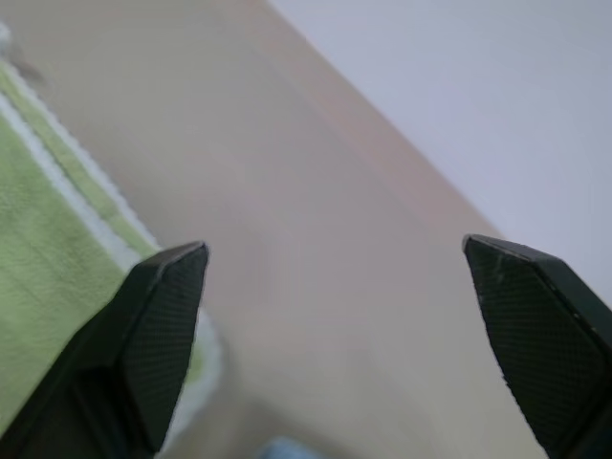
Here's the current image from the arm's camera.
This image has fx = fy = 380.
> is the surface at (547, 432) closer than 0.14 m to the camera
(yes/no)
yes
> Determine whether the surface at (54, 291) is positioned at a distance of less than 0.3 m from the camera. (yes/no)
yes
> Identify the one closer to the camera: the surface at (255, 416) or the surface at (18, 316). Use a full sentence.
Checking the surface at (255, 416) against the surface at (18, 316), the one with less depth is the surface at (18, 316).
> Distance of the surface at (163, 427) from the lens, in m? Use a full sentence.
In this image, the depth of the surface at (163, 427) is roughly 0.072 m.
